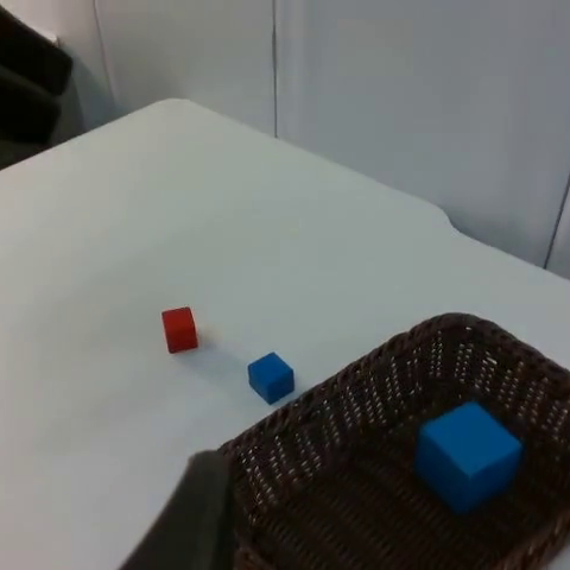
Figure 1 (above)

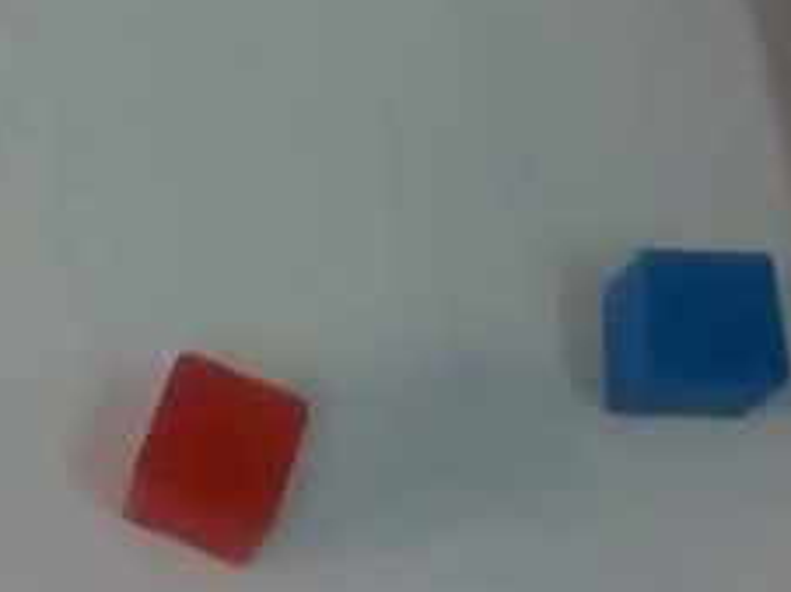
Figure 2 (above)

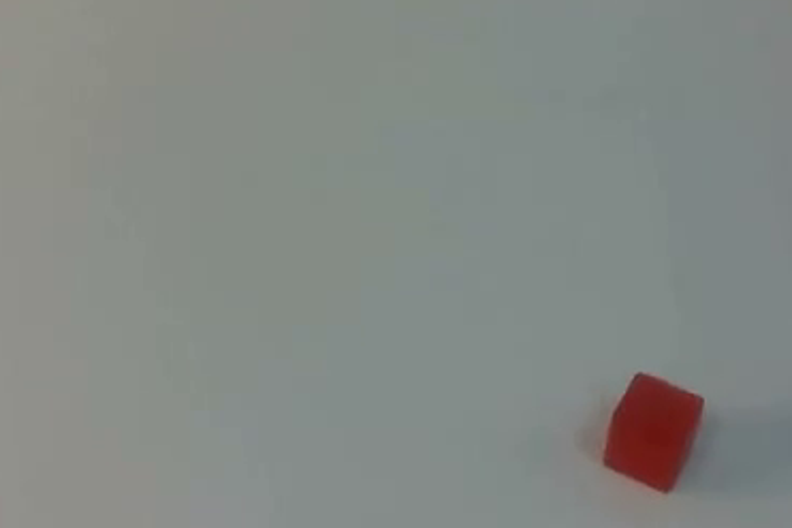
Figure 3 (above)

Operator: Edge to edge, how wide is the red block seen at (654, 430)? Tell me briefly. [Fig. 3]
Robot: About 3.0 centimeters across.
